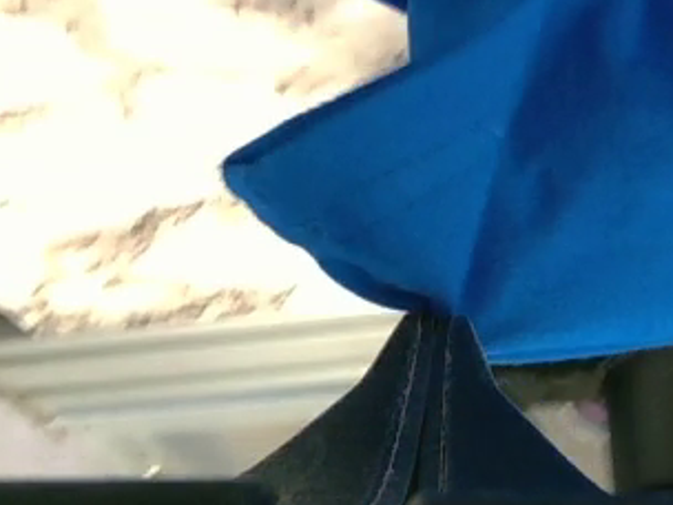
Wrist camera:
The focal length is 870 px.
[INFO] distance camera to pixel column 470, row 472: 8.0 cm.
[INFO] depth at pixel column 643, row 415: 29.1 cm.
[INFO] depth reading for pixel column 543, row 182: 19.3 cm.
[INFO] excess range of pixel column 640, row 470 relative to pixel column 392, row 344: 15.6 cm.
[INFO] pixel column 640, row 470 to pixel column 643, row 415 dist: 1.9 cm.
